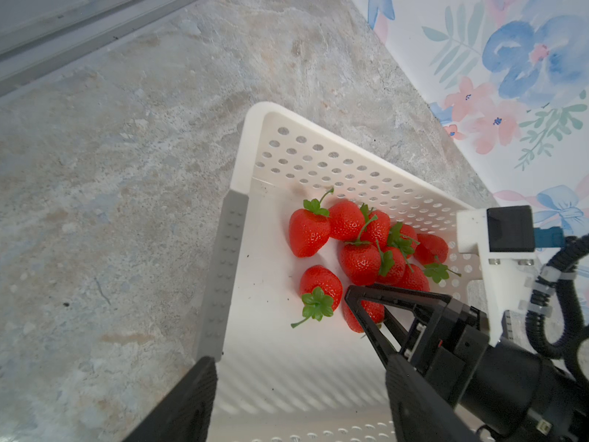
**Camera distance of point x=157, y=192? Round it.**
0.20 metres

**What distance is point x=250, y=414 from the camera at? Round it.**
0.19 metres

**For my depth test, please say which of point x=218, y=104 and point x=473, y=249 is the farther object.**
Point x=218, y=104

